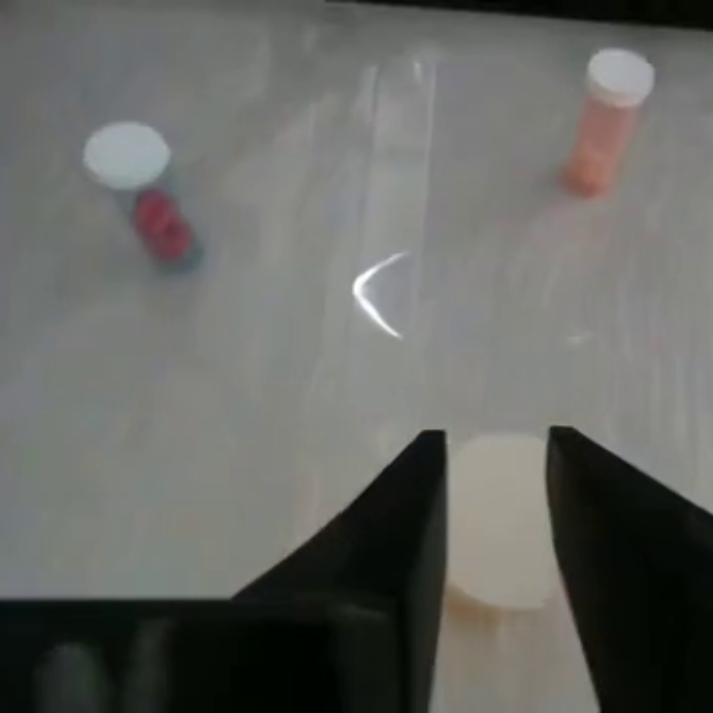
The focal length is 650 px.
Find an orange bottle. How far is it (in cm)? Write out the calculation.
Pixel: (620, 72)
Edge pixels: (594, 195), (626, 50)
Size in pixels = sqrt((626 - 594)^2 + (195 - 50)^2) = 148 px
Real size: about 6.3 cm
Distance = focal length * real size / size in pixels = 650 * 6.3 / 148 = 27.7 cm
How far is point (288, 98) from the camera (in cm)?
31.9
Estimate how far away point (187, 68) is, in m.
0.33
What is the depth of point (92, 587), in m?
0.21
